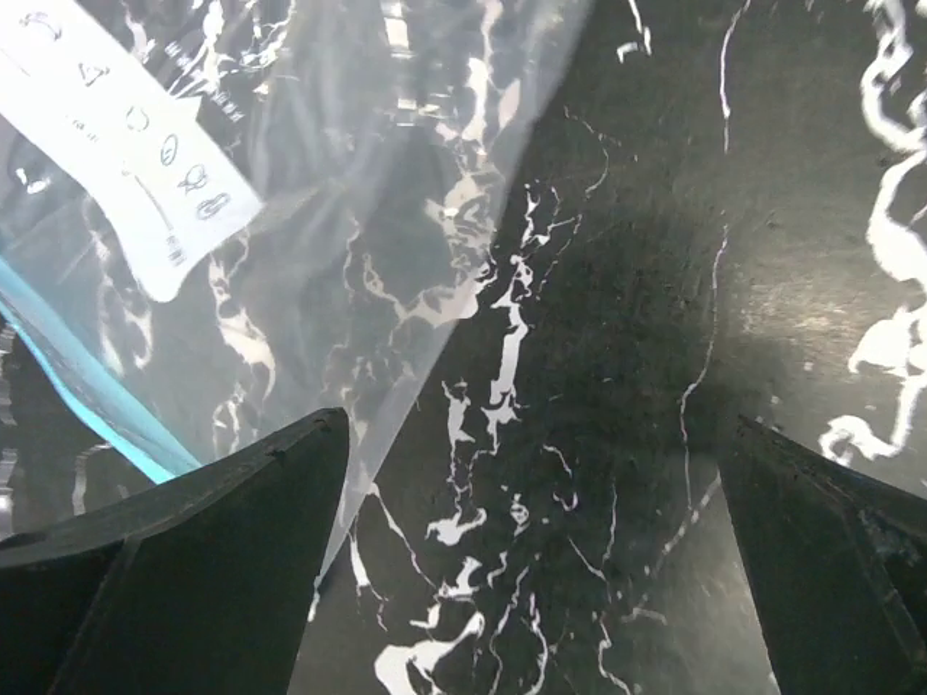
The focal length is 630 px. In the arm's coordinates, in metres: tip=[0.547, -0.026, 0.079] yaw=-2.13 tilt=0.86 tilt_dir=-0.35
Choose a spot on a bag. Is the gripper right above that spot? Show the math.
Bag: pixel (344, 175)
Where the gripper would land: (573, 400)
Gap right in the image ≈ -0.082 m
Gap up in the image ≈ 0.078 m
Image right, in the arm's axes = (cos(yaw), sin(yaw)) = (cos(-2.13), sin(-2.13)) = (-0.531, -0.848)
Image up, in the arm's axes = (-sin(yaw), cos(yaw)) = (0.848, -0.531)
Move = gap right × image right + gap up × image up = -0.082 × (-0.531, -0.848) + 0.078 × (0.848, -0.531) = (0.110, 0.028) m
Goal = tip + move = (0.547, -0.026) + (0.110, 0.028) = (0.657, 0.002) m
Length of the move = √(0.110² + 0.028²) = 0.114 m
Lined up (within 0.02 m)? 0.114 ≥ 0.02, so no
